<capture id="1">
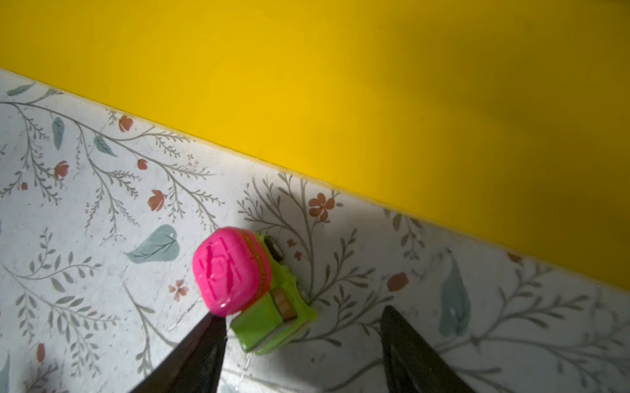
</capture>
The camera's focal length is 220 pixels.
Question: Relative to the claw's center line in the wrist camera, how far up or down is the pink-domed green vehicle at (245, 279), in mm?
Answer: 24 up

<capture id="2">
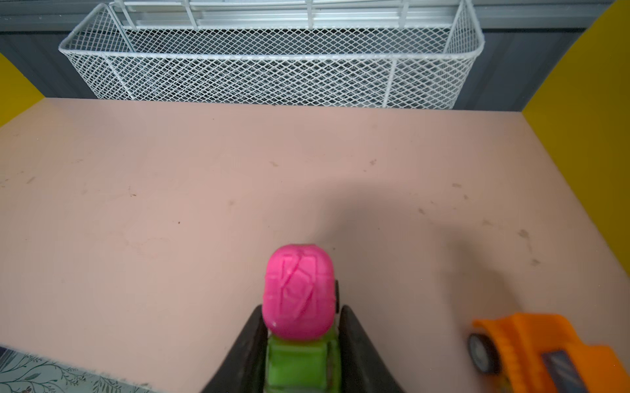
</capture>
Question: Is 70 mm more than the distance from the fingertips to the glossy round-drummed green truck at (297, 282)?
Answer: Yes

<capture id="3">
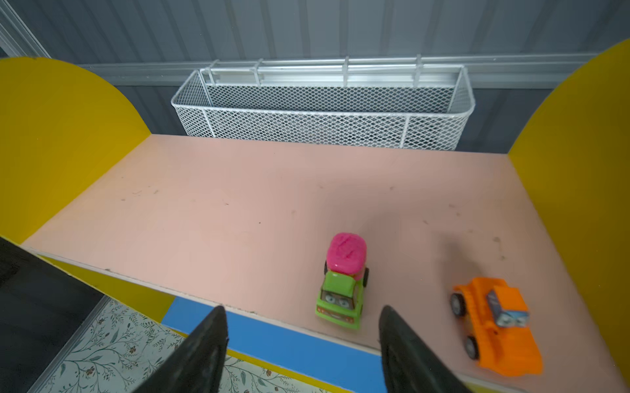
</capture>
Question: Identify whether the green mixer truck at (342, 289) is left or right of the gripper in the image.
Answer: right

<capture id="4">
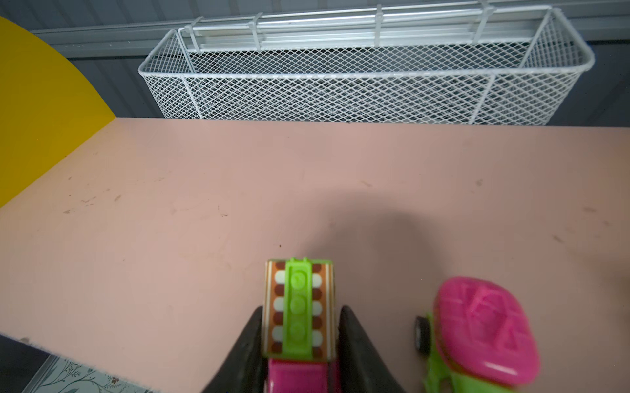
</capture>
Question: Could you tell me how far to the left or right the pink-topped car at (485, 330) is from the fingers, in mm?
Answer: 58 to the right

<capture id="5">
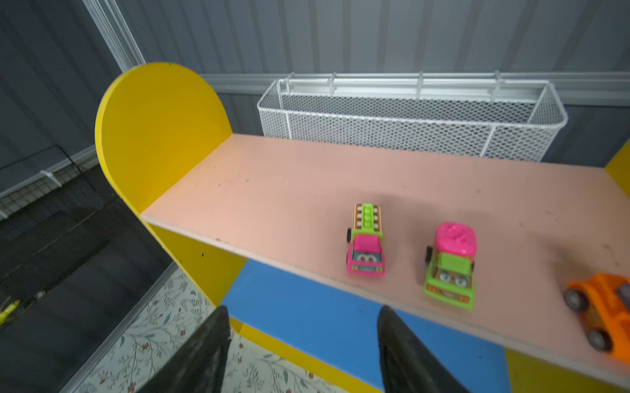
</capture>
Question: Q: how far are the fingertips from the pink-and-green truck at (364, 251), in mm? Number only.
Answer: 89

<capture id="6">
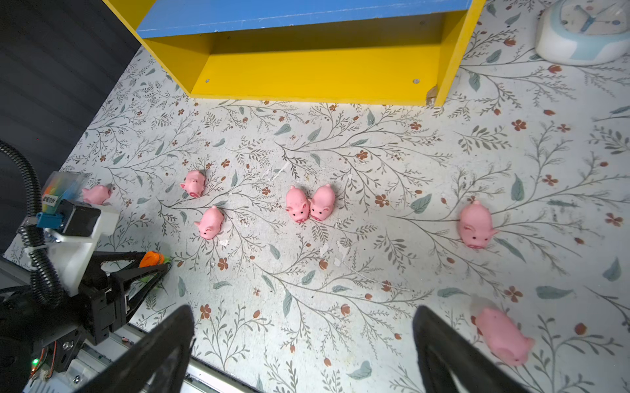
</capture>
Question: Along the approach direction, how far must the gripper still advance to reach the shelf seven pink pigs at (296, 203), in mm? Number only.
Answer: 210

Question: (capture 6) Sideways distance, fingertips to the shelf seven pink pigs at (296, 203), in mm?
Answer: 7 to the left

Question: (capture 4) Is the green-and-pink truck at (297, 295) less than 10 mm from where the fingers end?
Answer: No

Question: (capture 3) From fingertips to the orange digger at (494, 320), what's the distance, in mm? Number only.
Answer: 108

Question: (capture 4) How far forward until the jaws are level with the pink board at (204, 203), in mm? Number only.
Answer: 81

